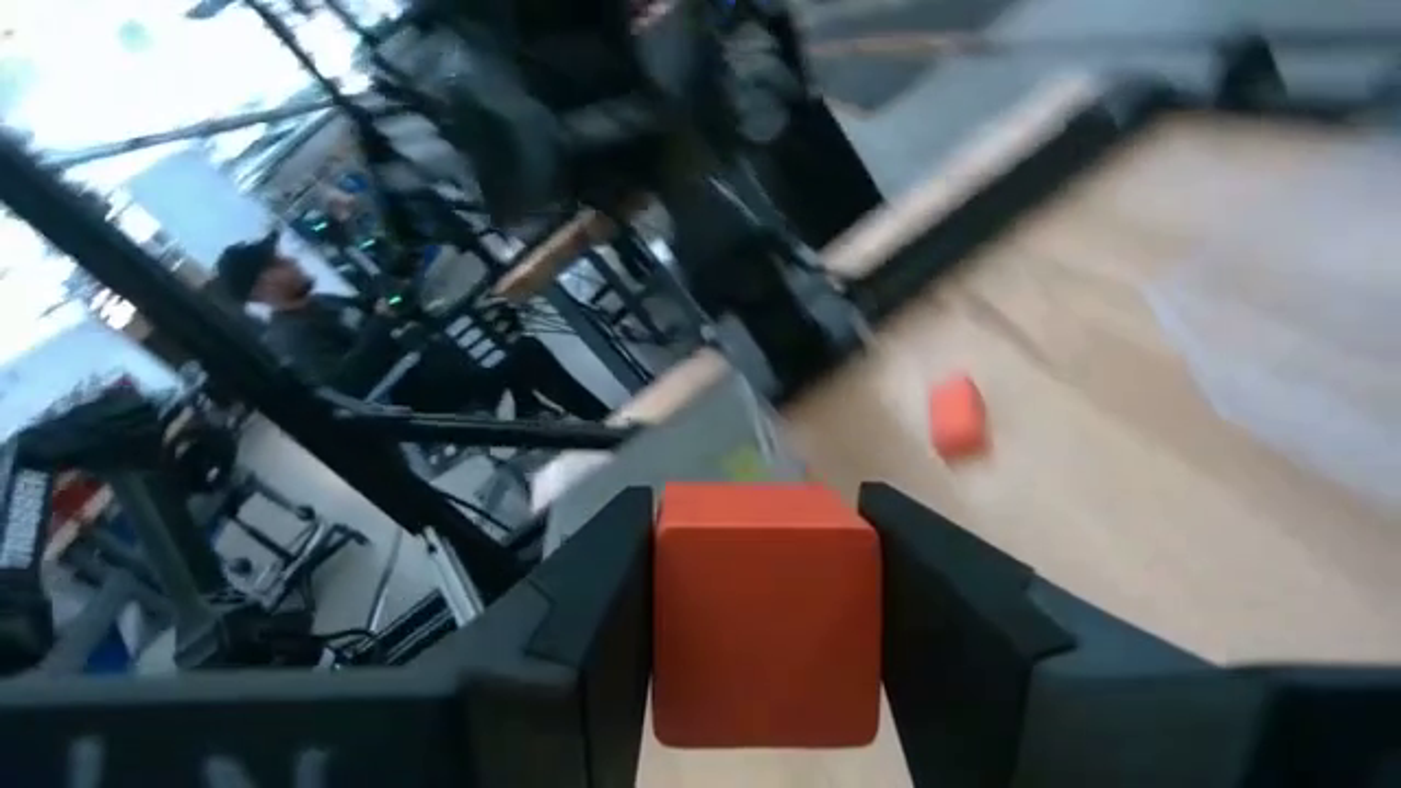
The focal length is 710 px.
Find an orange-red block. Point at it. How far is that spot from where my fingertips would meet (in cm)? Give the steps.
Where the fingertips would meet: pixel (766, 507), depth ≈ 10.9 cm
Orange-red block: pixel (767, 578), depth ≈ 8.6 cm
Ahead = object depth − fingertip depth = 8.6 − 10.9 = -2.3 cm
Right of the fingertips ≈ -0.2 cm
Down from the fingertips ≈ 0.5 cm
Distance = √(ahead² + right² + down²) = √((-2.3)² + (-0.2)² + 0.5²) = 2.4 cm
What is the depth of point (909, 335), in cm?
59.2
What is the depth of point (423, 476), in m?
0.636
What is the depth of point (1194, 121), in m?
0.559
